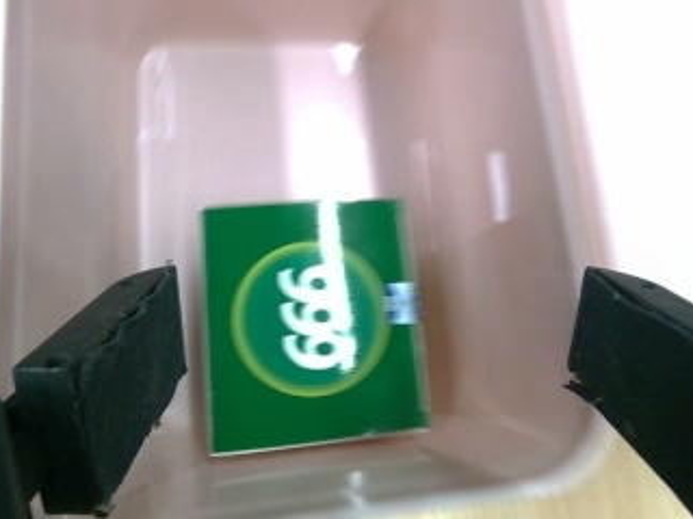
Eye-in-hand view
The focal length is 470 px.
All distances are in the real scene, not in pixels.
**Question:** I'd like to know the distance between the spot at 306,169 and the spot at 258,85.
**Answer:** approx. 6.0 cm

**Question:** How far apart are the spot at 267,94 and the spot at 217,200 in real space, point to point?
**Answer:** approx. 7.2 cm

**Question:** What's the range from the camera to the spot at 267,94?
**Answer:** approx. 27.9 cm

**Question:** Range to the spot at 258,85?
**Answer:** approx. 27.9 cm

